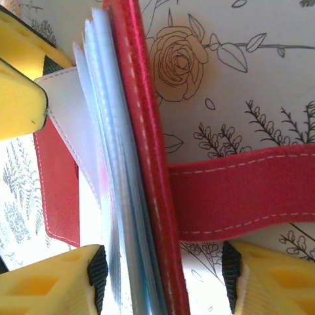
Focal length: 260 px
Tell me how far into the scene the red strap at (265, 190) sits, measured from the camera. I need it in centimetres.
7.3cm.

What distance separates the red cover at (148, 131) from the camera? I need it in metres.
0.073m.

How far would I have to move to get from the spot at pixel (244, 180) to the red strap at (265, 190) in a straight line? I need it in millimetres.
6mm.

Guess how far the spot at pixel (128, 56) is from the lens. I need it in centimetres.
7.2cm.

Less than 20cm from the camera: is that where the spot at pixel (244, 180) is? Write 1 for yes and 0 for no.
1

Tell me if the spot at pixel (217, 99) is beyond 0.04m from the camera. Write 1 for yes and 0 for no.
1

